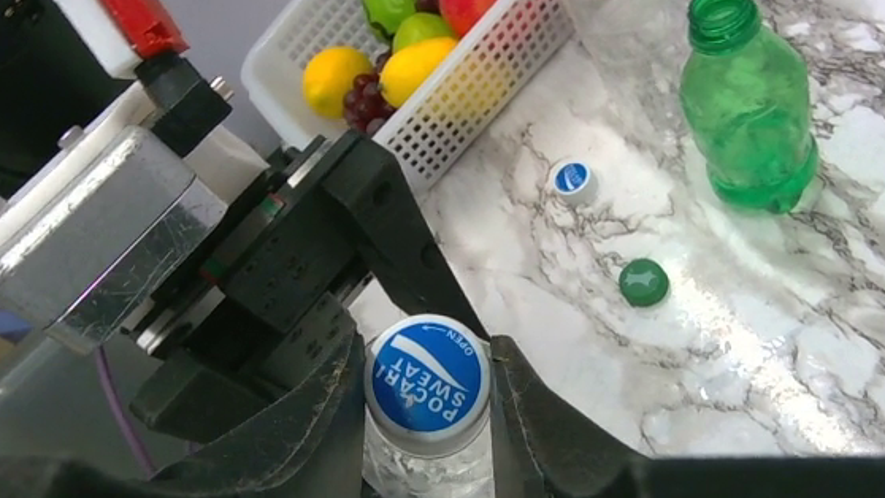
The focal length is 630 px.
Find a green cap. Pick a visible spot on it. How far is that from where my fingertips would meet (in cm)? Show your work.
Where the fingertips would meet: pixel (430, 350), depth ≈ 14.9 cm
Green cap: pixel (644, 281), depth ≈ 39.7 cm
Forward = object depth - fingertip depth = 39.7 - 14.9 = 24.8 cm
Right of the fingertips ≈ 12.6 cm
Down from the fingertips ≈ -1.1 cm
Straight-line distance = sqrt(forward^2 + right^2 + down^2) = sqrt(24.8^2 + 12.6^2 + (-1.1)^2) = 27.8 cm
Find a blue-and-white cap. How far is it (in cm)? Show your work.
Pixel: (429, 367)
Edge pixels: (427, 316), (427, 455)
Apparent span = 455 - 316 = 139 px
Physical span ≈ 2.8 cm
Distance from the camera = focal length * physical span / apparent span = 630 * 2.8 / 139 = 12.7 cm
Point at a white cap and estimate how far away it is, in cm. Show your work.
Pixel: (573, 181)
Edge pixels: (552, 183), (595, 183)
Apparent span = 595 - 552 = 43 px
Physical span ≈ 3.1 cm
Distance from the camera = focal length * physical span / apparent span = 630 * 3.1 / 43 = 45.4 cm
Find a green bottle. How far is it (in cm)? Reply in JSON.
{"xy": [746, 107], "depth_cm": 30.2}
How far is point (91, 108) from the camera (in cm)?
18.4
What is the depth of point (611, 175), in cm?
46.0
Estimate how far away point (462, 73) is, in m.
0.469
